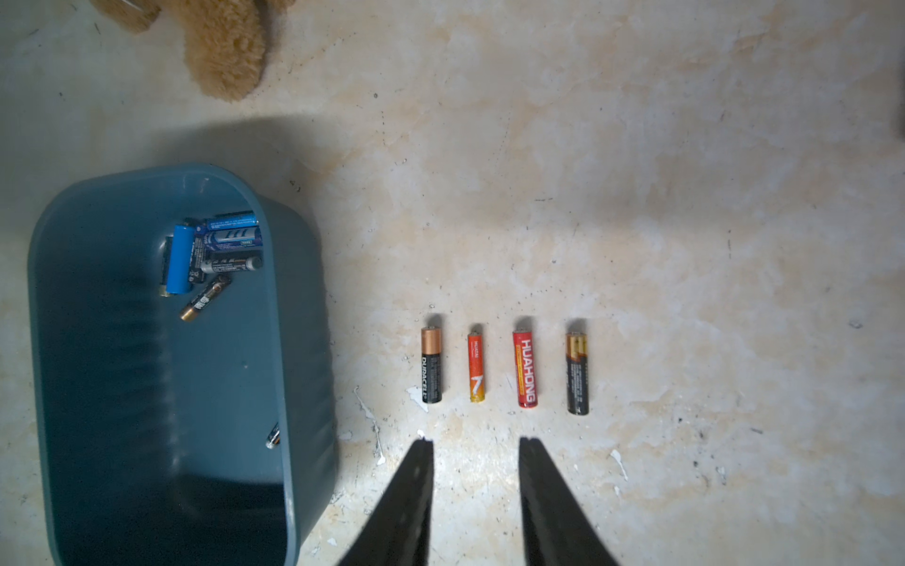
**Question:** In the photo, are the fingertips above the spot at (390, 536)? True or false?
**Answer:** True.

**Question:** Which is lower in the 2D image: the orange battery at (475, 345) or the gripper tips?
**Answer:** The gripper tips are lower in the 2D image.

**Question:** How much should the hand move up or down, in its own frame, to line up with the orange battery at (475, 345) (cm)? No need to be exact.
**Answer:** The gripper's vertical error to the orange battery at (475, 345), expressed in its own frame, is 5 centimetres down.

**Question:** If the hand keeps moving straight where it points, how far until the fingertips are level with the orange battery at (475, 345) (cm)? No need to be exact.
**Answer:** In the gripper's forward direction, the gap from the tips to the orange battery at (475, 345) measures 11 centimetres.

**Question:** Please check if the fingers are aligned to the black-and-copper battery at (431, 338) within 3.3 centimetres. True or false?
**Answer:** False.

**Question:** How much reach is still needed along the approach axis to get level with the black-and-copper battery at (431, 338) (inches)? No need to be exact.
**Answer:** Along the gripper's pointing direction, the black-and-copper battery at (431, 338) lies ahead of the fingertips by 5 inches.

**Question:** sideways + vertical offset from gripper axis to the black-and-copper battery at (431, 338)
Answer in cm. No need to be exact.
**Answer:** Aligning the claw with the black-and-copper battery at (431, 338) in the gripper's frame takes 2 centimetres to the left and 4 centimetres down.

